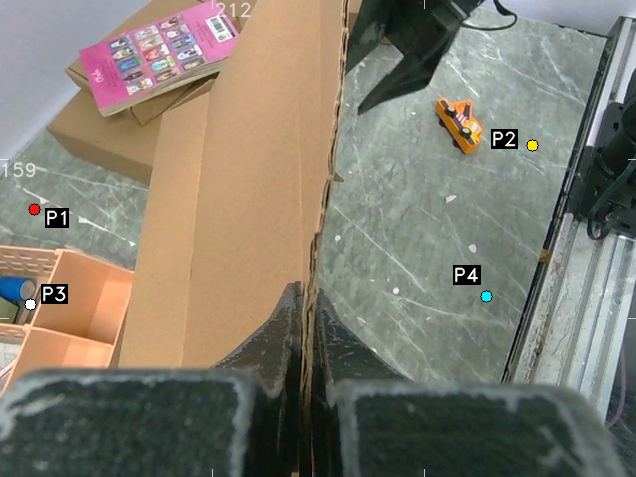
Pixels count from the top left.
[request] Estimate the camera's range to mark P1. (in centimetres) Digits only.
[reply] 55.9
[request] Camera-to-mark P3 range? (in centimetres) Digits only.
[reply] 49.0
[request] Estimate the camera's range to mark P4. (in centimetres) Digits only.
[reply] 47.0
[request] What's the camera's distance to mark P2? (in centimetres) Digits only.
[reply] 55.9
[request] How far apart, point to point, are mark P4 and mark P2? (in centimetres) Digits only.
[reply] 23.0
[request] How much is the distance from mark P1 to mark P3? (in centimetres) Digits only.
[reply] 14.4
